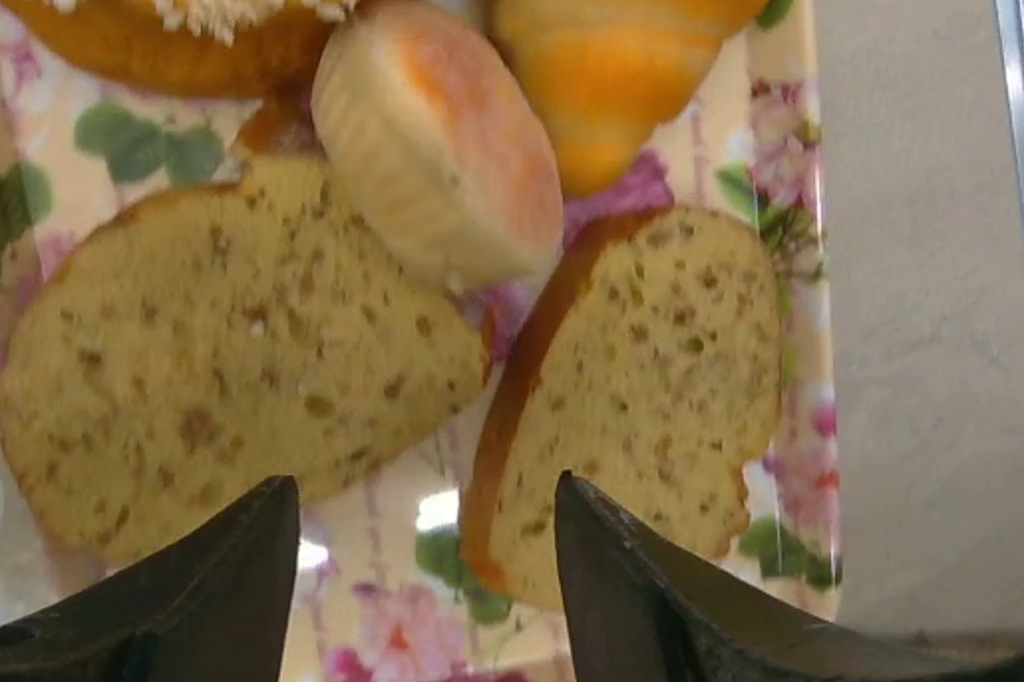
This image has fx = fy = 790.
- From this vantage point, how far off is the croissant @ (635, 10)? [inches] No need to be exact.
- 6 in
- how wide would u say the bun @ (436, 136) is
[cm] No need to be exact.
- 4 cm
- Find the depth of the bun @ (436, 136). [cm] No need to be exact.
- 15 cm
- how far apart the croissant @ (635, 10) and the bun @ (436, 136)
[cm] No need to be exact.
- 6 cm
